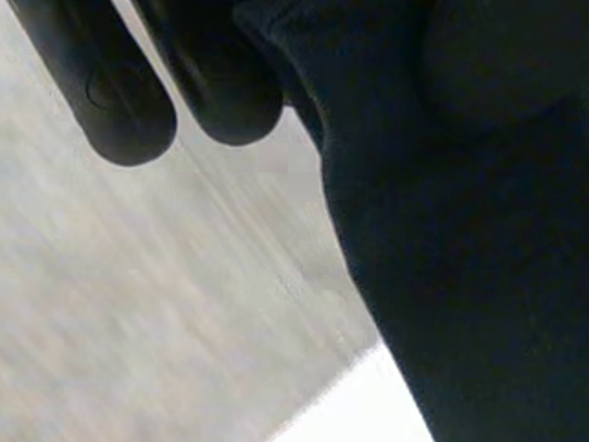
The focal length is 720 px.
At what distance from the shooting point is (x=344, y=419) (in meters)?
0.703

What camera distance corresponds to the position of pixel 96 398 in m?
0.705

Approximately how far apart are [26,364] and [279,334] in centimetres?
24.4

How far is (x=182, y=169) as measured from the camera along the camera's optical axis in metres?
0.728

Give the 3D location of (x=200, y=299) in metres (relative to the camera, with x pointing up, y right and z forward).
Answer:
(-0.078, -0.093, 0.736)

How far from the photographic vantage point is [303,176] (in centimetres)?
76.9

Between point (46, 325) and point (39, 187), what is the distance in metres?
0.129

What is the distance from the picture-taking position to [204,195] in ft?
2.415

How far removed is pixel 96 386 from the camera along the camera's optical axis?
70.5 cm

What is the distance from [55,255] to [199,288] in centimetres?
14.1

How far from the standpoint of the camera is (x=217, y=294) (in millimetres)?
741

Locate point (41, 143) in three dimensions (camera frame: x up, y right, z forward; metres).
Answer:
(0.074, -0.240, 0.686)

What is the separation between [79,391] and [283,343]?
0.203 meters

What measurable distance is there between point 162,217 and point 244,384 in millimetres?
189

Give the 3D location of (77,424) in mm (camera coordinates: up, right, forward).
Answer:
(-189, -202, 700)

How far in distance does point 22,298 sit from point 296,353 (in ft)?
0.902

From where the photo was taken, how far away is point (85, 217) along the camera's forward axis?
699mm

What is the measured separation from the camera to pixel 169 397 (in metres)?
0.727
